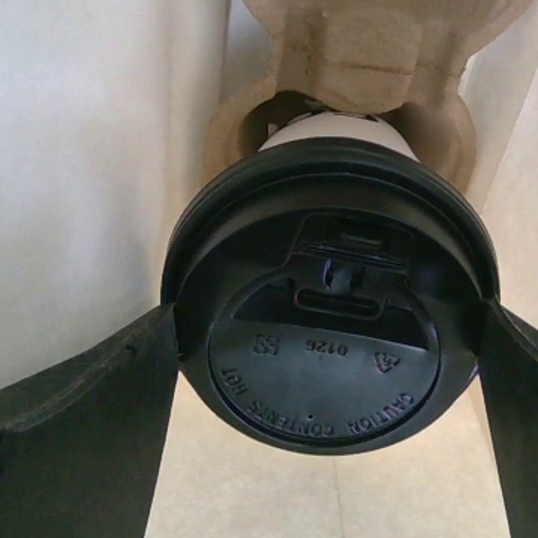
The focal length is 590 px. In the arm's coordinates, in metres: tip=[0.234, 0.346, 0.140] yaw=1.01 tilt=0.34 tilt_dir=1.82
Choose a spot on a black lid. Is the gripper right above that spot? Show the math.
Black lid: at (330, 280)
Going straight down, the gripper lands at: (330, 314)
Gap right in the picture: about -0.001 m
Gap up in the picture: about 0.019 m
Picture right, in the arm's axes = (cos(yaw), sin(yaw)) = (cos(1.01), sin(1.01)) = (0.532, 0.847)
Picture up, in the arm's axes = (-sin(yaw), cos(yaw)) = (-0.847, 0.532)
Move = gap right * picture right + gap up * picture up = -0.001 * (0.532, 0.847) + 0.019 * (-0.847, 0.532) = (-0.017, 0.009) m
New position = tip + move = (0.234, 0.346) + (-0.017, 0.009) = (0.217, 0.355) m
Distance to move = sqrt((-0.017)^2 + 0.009^2) = 0.019 m
Lined up (within 0.02 m)? 0.019 < 0.02, so yes
